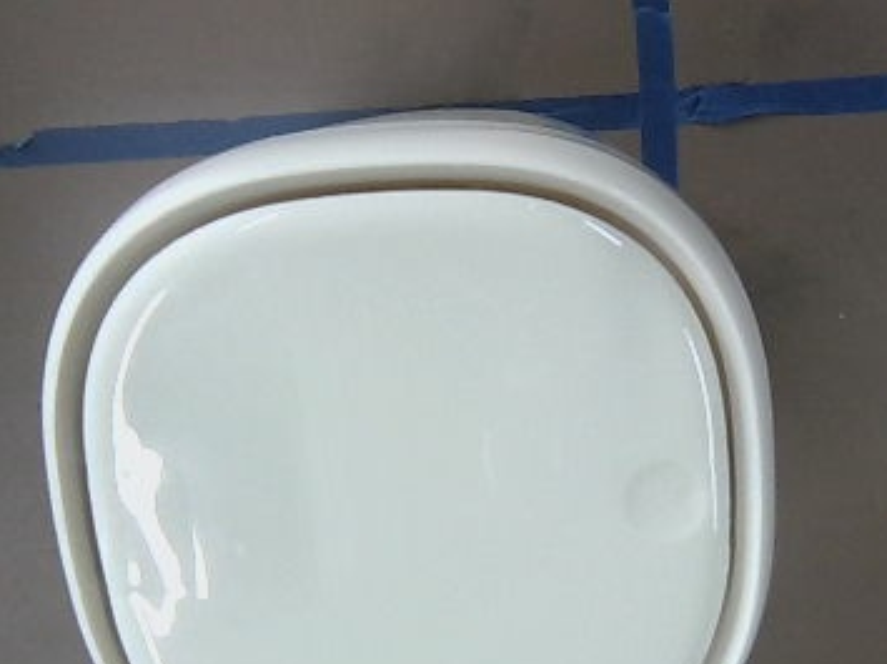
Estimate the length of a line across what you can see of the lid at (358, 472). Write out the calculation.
Physical size: about 12.9 cm
Edges: (54, 503), (767, 431)
Apparent size = sqrt((767 - 54)^2 + (503 - 431)^2) = 717 px
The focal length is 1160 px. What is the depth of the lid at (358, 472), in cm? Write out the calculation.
Distance = focal length * physical size / apparent size = 1160 * 12.9 / 717 = 20.9 cm
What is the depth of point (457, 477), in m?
0.206
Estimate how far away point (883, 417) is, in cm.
35.0
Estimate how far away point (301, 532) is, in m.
0.208
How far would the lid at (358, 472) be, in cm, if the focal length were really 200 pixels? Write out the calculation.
Distance = focal length * physical size / apparent size = 200 * 12.9 / 717 = 3.6 cm
